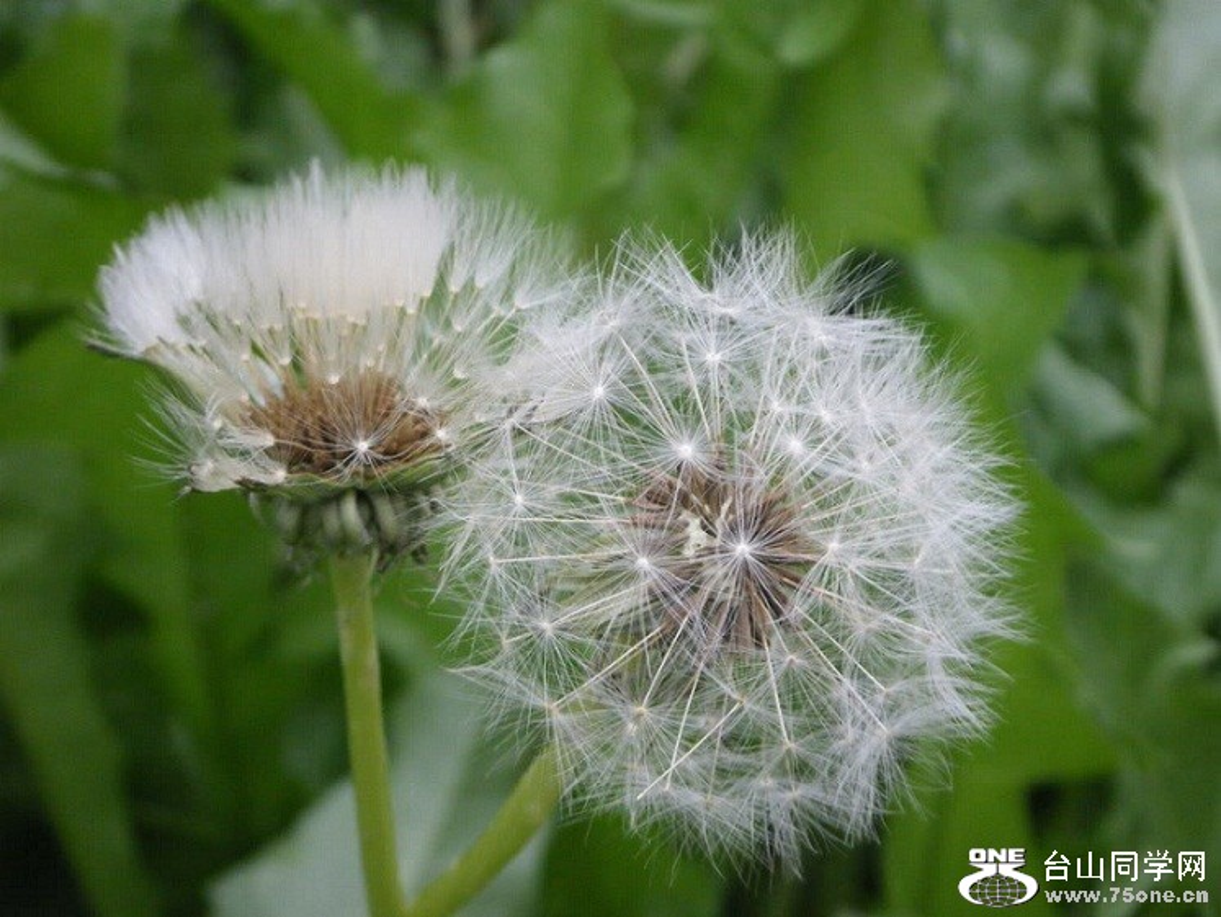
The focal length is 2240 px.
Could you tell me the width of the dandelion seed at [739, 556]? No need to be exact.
5cm

